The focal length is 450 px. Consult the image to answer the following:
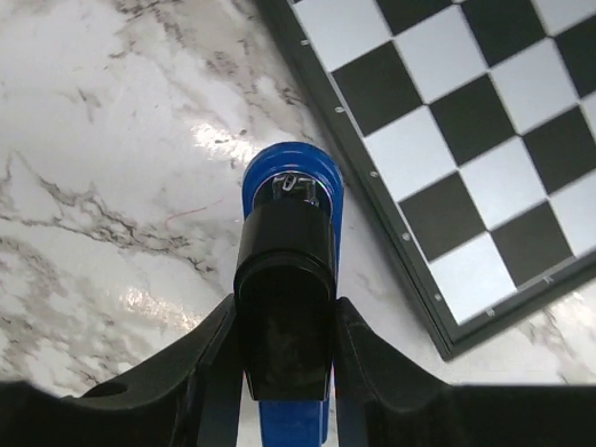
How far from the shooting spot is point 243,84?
239 millimetres

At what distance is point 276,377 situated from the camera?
13.7 cm

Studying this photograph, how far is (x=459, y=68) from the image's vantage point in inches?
8.73

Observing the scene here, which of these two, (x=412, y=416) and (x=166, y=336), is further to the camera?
(x=166, y=336)

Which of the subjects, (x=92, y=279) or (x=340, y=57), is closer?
(x=340, y=57)

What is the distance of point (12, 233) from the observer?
0.238 m

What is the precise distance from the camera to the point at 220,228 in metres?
0.242

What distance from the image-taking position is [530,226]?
0.227m

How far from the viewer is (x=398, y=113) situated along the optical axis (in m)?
0.222

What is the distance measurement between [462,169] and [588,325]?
12.5 cm

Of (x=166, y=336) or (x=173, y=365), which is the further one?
(x=166, y=336)

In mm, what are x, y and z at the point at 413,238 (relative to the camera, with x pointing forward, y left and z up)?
(226, -59, -8)

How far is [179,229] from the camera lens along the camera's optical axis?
241 mm

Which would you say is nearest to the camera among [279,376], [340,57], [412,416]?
[412,416]

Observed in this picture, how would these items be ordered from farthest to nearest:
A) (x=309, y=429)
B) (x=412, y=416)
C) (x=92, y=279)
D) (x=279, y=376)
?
(x=92, y=279), (x=309, y=429), (x=279, y=376), (x=412, y=416)

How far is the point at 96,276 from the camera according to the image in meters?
0.241

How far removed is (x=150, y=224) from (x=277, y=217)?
0.131 metres

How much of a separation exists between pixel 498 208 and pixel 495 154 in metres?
0.027

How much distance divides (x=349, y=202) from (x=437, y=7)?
0.105 meters

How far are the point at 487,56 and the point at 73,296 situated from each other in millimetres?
247

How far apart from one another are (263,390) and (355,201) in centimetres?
12.8

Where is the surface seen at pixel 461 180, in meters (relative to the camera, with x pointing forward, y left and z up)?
(0.224, -0.082, 0.022)

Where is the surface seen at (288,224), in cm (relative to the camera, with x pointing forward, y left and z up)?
(12.9, 0.3, 0.0)
